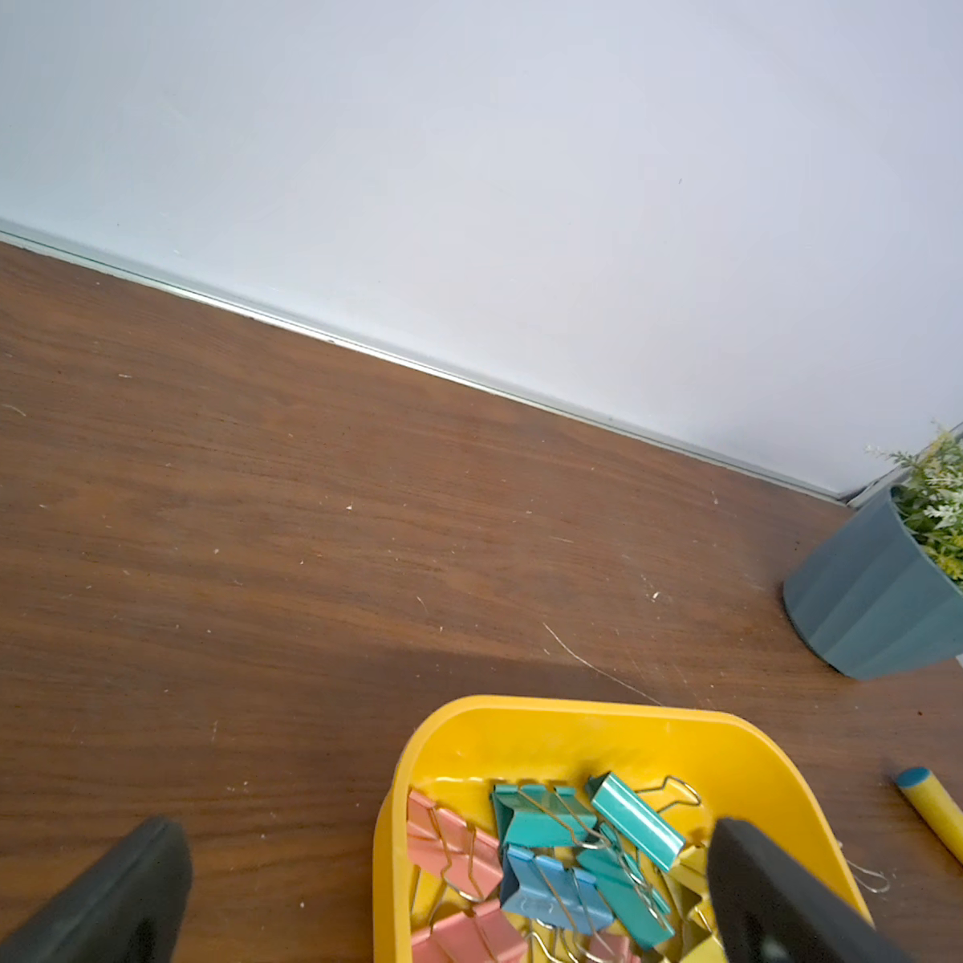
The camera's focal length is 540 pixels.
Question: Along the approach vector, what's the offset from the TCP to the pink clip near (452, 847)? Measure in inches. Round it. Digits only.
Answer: 4

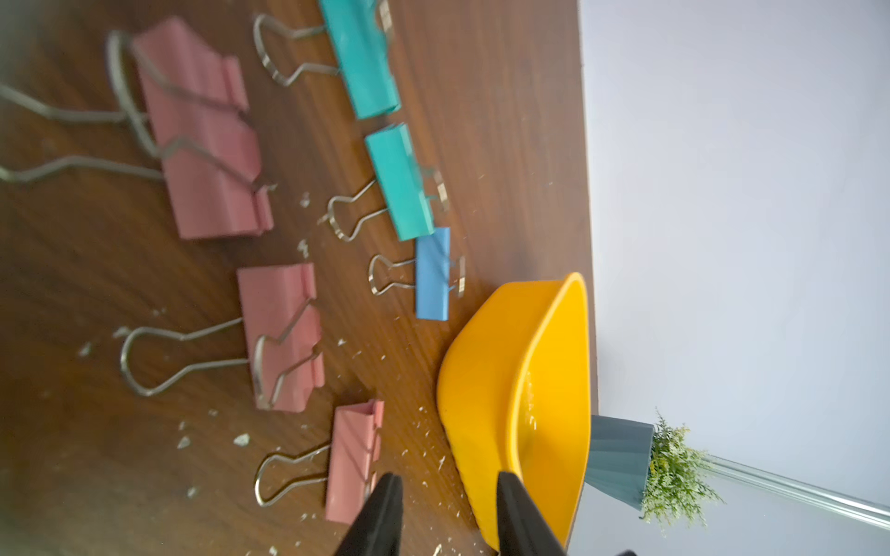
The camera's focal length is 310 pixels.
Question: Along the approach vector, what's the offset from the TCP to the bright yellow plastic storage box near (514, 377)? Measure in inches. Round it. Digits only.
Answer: 3

